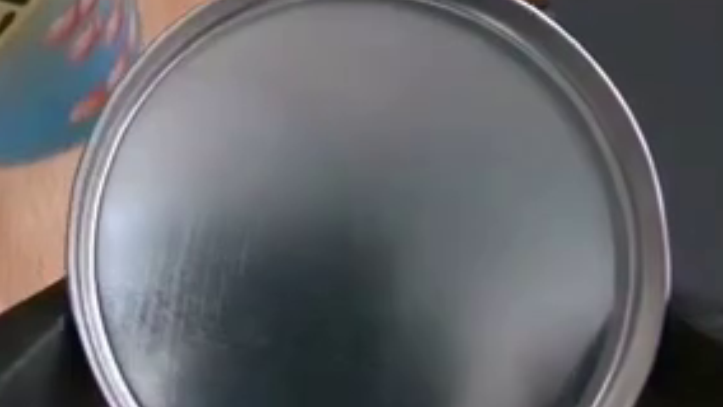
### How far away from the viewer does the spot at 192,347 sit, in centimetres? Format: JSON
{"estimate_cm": 9.2}

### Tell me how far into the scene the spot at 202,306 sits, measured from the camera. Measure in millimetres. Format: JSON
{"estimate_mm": 93}

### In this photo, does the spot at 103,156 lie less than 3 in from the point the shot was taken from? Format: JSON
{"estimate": false}

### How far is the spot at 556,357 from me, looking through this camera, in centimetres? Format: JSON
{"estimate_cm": 9.5}

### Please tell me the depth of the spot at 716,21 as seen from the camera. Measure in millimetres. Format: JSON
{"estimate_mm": 1308}

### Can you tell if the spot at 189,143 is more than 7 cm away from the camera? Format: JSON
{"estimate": true}

